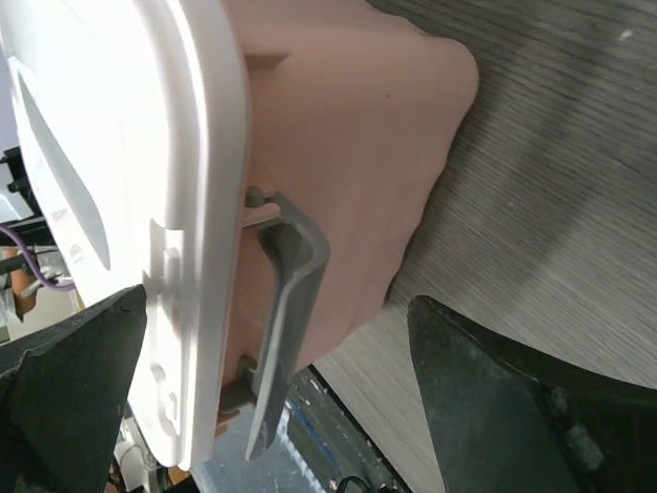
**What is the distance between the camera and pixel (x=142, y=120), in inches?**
approx. 4.4 in

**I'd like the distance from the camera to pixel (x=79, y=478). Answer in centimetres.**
approx. 9.8 cm

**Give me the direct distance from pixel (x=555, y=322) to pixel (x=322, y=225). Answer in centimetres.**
approx. 11.4 cm

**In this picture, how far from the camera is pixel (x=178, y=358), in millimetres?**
approx. 145 mm

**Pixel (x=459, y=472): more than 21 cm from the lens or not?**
no

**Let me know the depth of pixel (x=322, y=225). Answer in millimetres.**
approx. 179 mm

